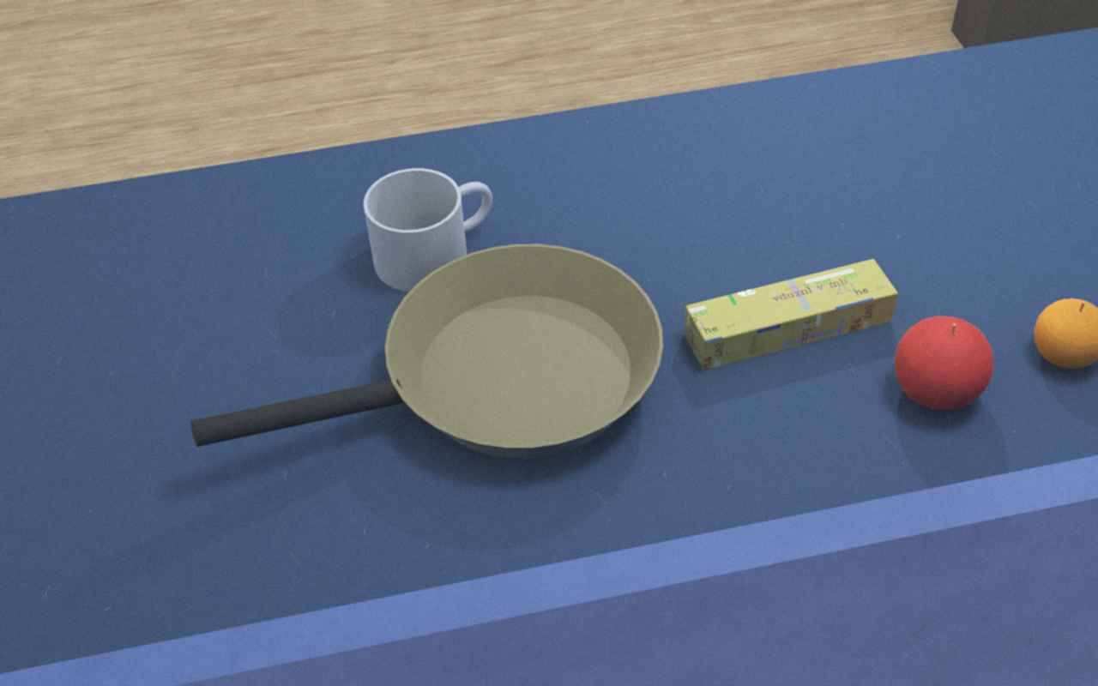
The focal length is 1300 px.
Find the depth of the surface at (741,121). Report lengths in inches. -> 55.0
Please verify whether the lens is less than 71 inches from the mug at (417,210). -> Yes
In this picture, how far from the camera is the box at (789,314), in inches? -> 45.2
